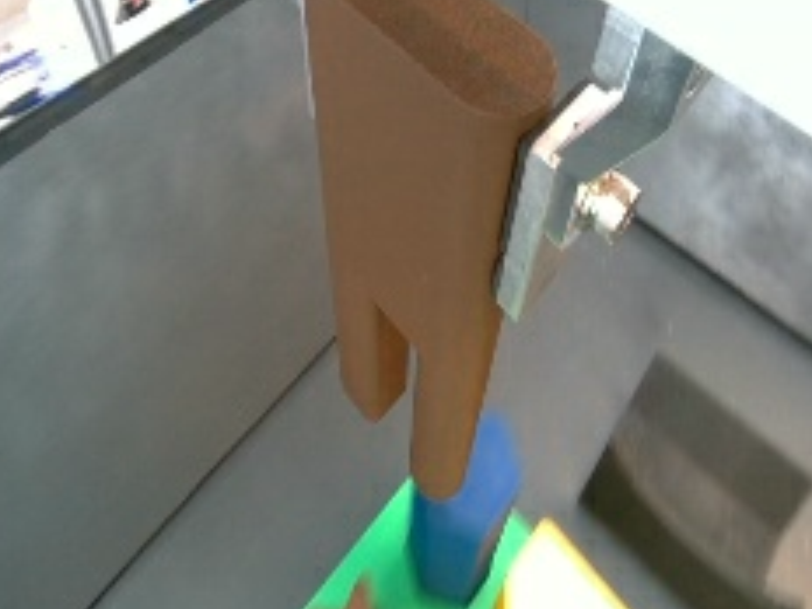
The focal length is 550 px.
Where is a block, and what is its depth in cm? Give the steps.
Pixel: (453, 544)
Edges: (428, 593), (496, 413)
Span in pixels = √((496 - 428)² + (593 - 413)²) = 192 px
True span ≈ 9.9 cm
Depth = focal length × true span / span in pixels = 550 × 9.9 / 192 = 28.4 cm
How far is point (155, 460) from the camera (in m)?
0.387
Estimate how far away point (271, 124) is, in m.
0.432
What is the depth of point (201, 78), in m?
0.403
